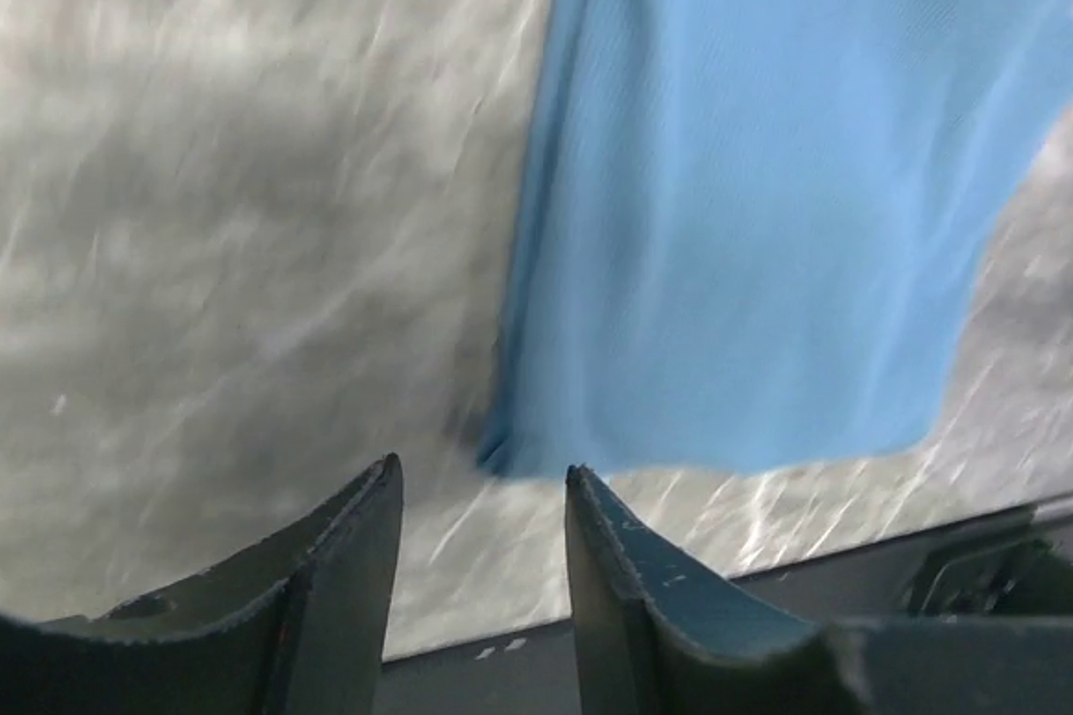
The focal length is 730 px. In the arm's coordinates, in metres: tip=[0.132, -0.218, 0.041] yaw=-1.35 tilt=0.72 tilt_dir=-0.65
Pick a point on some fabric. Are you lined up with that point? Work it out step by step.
Fabric: pixel (785, 137)
Going straight down, the gripper lands at: (413, 418)
Gap right in the image: about 0.103 m
Gap up in the image: about 0.060 m
Image right, in the arm's axes = (cos(yaw), sin(yaw)) = (cos(-1.35), sin(-1.35)) = (0.219, -0.976)
Image up, in the arm's axes = (-sin(yaw), cos(yaw)) = (0.976, 0.219)
Move = gap right * image right + gap up * image up = 0.103 * (0.219, -0.976) + 0.060 * (0.976, 0.219) = (0.081, -0.087) m
New position = tip + move = (0.132, -0.218) + (0.081, -0.087) = (0.213, -0.305) m
Length of the move = sqrt(0.081^2 + (-0.087)^2) = 0.119 m
Lined up (within 0.02 m)? 0.119 >= 0.02, so no
